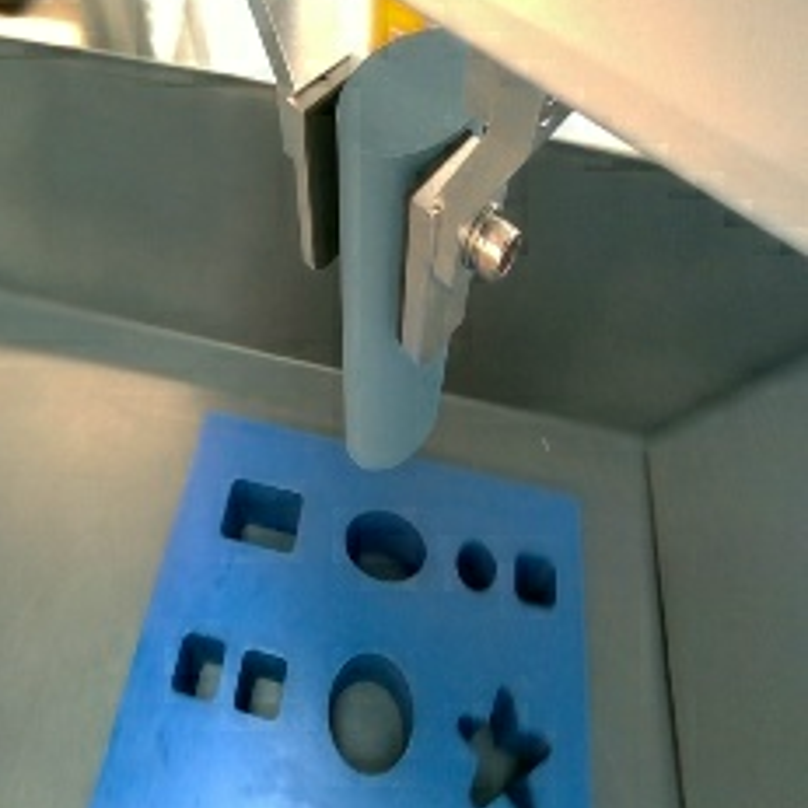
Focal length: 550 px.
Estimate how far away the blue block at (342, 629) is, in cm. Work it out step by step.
True size ≈ 23.3 cm
Endpoints: (145, 629), (582, 629)
Size in pixels = 582 − 145 = 437 px
Distance = focal length × true size / size in pixels = 550 × 23.3 / 437 = 29.3 cm
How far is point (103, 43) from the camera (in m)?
0.383
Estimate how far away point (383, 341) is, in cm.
15.2
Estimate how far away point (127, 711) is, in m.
0.269
